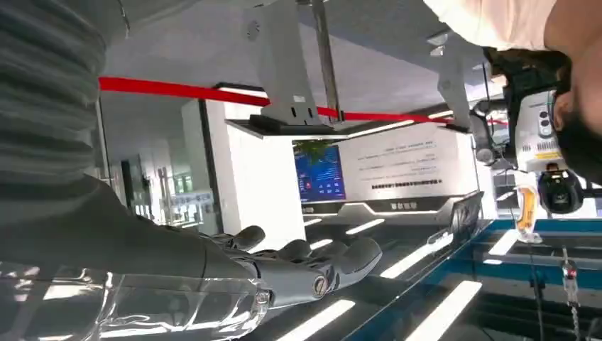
Question: What's the range from the camera to pixel column 449, row 65, in centimetres?
Answer: I'd estimate 276 cm.

Question: Check whether the distance from the camera to pixel column 549, row 201 exceeds 270 cm.
Answer: No.

Question: Tell which is farther away: pixel column 463, row 295 or pixel column 534, row 200.
Answer: My answer is pixel column 463, row 295.

Question: Depth estimate for pixel column 267, row 22, please. Measure in centimetres.
Answer: Around 134 cm.

Question: What depth does the camera see pixel column 278, row 79 at, in centimetres?
Answer: Looks like 134 cm.

Question: How far away from the viewer does pixel column 539, row 166 sit, in centimetres?
Answer: Depth: 153 cm.

Question: Please estimate how far pixel column 549, row 201 lies from pixel column 449, row 65. Measure in centimetres.
Answer: I'd say 163 cm.

